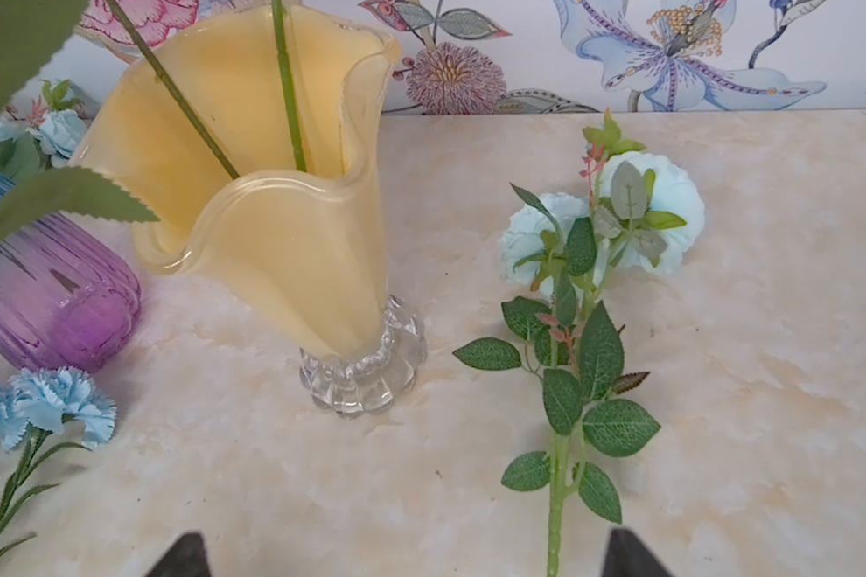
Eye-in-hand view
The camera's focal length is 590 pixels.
- right of the claw: the yellow vase at [280, 230]? Format: JSON
- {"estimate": false}
- Determine the axial distance between the fingertips and the yellow vase at [280, 230]. Measure in cm. Format: JSON
- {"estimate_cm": 15}
- Tool tip moves 60 cm along its heading. Still short of the stem at [286, 77] afterwards? Format: JSON
- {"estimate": false}
- Calculate the end-effector-frame translation, excluding approach, that aligns the gripper with the stem at [286, 77]. Measure in cm. Format: JSON Count left and up as positive.
- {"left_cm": 6, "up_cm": 2}
